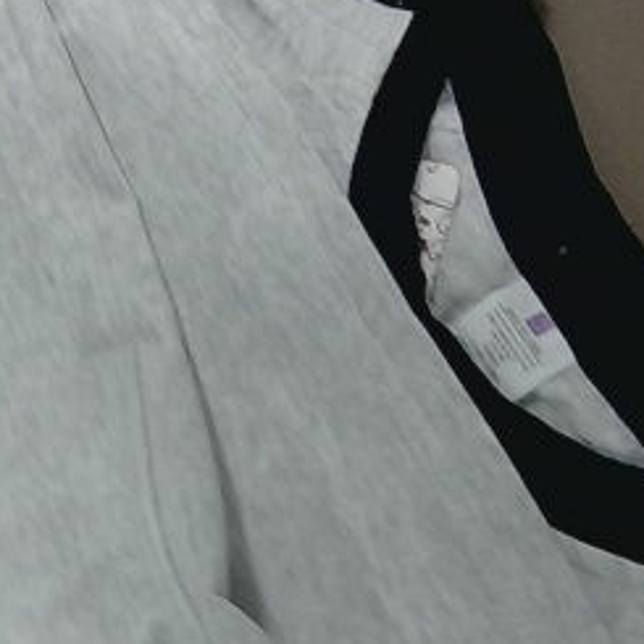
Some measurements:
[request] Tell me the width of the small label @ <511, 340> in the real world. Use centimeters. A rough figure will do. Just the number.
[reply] 2
